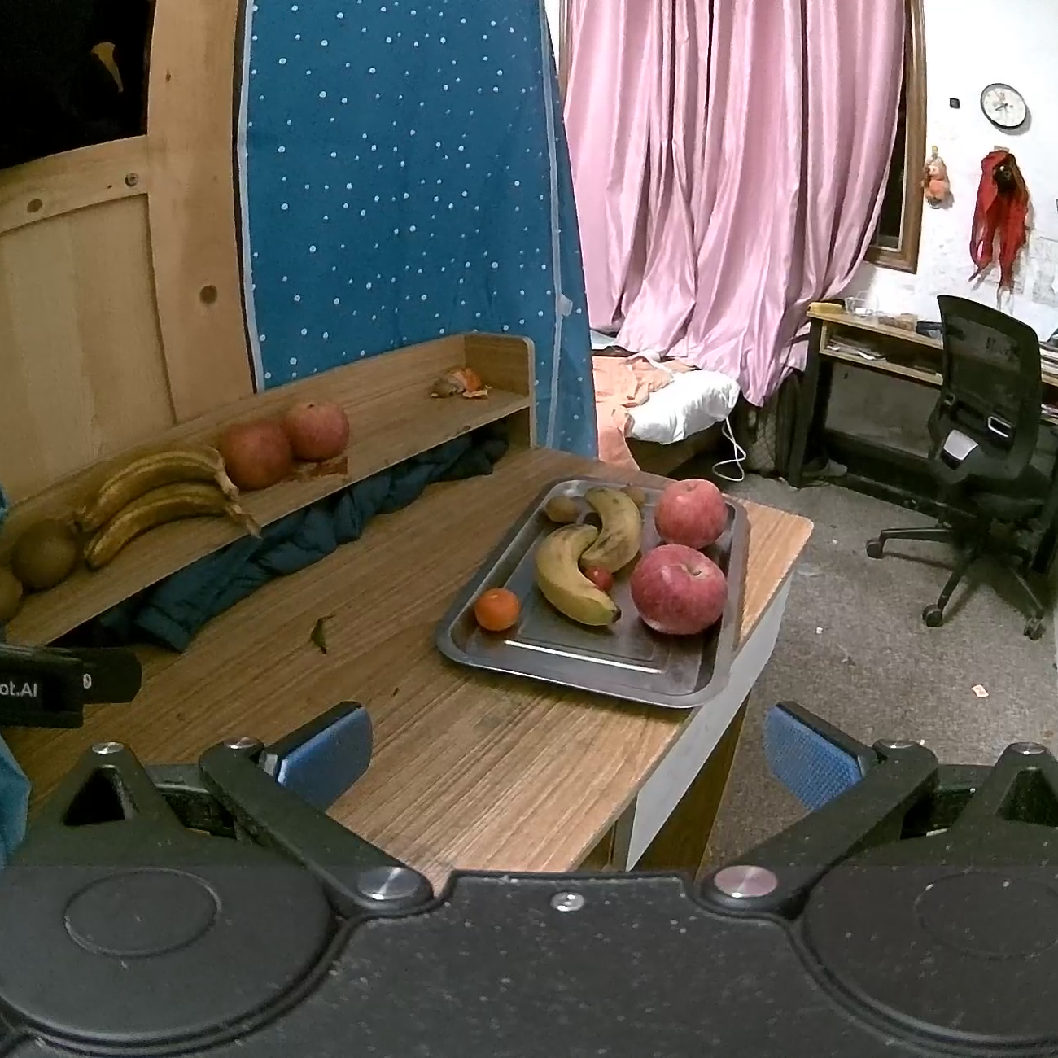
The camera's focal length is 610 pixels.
Relative to the larger red apple @ x=676, y=585, tell me if the small orange @ x=496, y=608 is right or left in the image. left
With fingers that open to 6.5 inches, is the larger red apple @ x=676, y=585 narrow enough for the gripper to close around it? yep
Tell me the move, in the camera's own directions (left/right, up/down, forward/back), that brings the metal tray @ x=631, y=662 to where the larger red apple @ x=676, y=585 is. I need it in inches. Round it. 1 inch to the right, 2 inches up, 0 inches back
